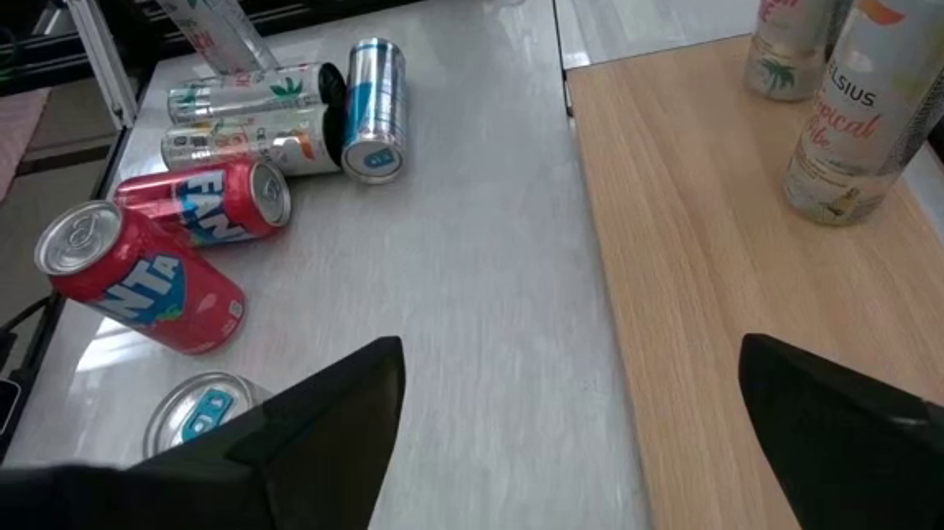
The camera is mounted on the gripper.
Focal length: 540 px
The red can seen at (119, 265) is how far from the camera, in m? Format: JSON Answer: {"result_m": 0.317}
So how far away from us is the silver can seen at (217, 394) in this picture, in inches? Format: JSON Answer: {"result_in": 9.6}
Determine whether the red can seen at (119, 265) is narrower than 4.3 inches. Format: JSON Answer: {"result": true}
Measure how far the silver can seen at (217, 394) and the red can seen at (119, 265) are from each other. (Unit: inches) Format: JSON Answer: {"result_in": 5.5}
